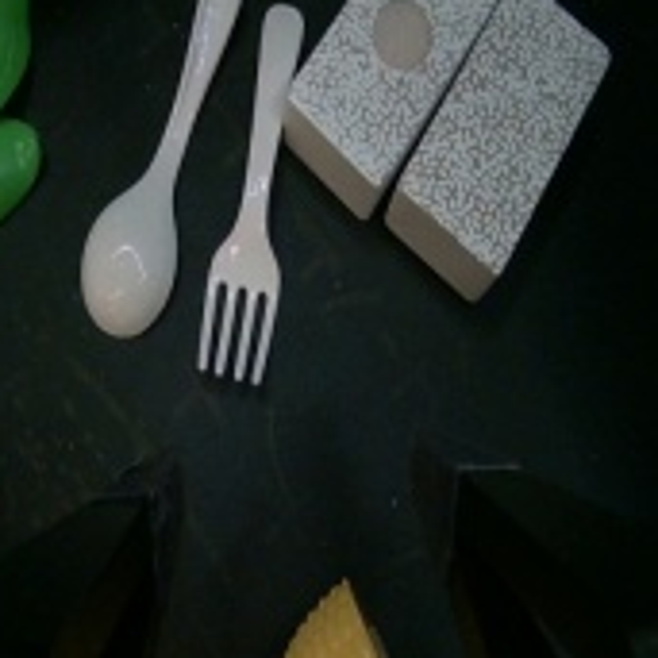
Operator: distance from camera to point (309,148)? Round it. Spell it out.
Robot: twenty centimetres
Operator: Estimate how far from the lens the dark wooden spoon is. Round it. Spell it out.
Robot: not in this picture
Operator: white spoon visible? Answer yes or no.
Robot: yes
